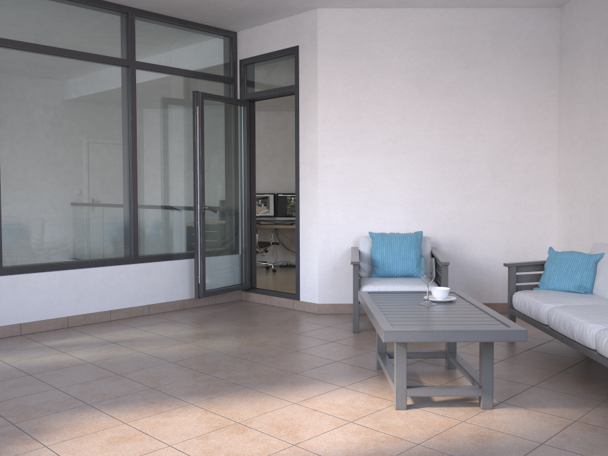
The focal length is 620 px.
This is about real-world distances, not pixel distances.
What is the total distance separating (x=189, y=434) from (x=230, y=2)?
13.2 feet

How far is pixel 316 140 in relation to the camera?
5.86 meters

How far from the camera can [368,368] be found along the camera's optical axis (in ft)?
13.3

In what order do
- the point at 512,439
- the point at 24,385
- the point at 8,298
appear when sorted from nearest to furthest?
the point at 512,439
the point at 24,385
the point at 8,298

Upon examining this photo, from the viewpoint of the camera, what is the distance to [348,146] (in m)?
5.85

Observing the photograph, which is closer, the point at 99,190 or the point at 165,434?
the point at 165,434

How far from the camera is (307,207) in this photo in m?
5.97

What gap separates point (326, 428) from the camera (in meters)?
3.02

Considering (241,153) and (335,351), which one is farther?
(241,153)

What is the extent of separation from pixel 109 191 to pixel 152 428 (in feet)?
10.2

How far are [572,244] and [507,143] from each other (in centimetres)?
111

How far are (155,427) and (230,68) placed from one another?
14.6 feet

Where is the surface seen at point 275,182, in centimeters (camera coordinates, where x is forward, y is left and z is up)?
(1069, 49, 78)

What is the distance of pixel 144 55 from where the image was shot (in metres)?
5.85

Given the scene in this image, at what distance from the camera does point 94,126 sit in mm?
5510

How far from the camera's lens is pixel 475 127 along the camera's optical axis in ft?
19.2

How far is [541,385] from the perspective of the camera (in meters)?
3.69

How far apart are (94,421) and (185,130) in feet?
12.0

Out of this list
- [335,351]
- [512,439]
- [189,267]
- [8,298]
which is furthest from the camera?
[189,267]

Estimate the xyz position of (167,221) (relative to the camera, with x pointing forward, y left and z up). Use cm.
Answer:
(610, 135, 7)

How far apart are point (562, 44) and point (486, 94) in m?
0.82

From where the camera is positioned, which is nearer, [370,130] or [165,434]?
[165,434]

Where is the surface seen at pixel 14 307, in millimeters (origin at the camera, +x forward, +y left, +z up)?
(5014, 2357, -645)
